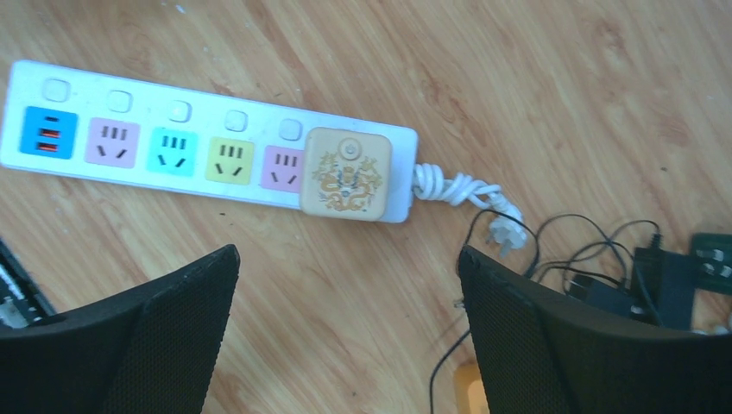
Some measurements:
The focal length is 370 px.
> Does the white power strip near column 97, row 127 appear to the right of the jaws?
no
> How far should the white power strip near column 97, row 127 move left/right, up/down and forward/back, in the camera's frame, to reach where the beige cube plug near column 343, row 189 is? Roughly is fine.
18 cm right / 5 cm down / 3 cm back
